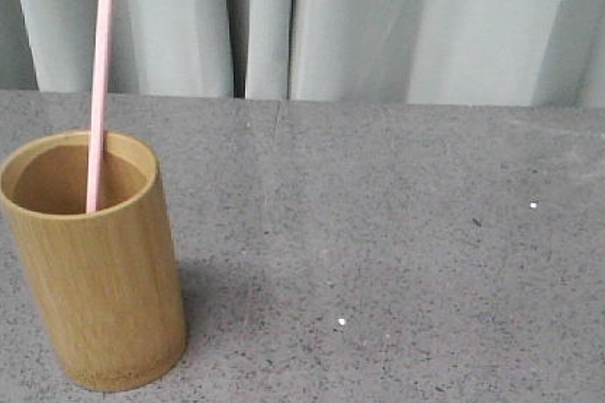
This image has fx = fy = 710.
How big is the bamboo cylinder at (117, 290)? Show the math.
Physical size ≈ 14.6 cm
Endpoints: (60, 134), (150, 380)
Size in pixels = √((150 − 60)² + (380 − 134)²) = 262 px
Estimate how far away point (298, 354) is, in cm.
44.4
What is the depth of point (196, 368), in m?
0.433
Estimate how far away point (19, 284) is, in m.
0.485
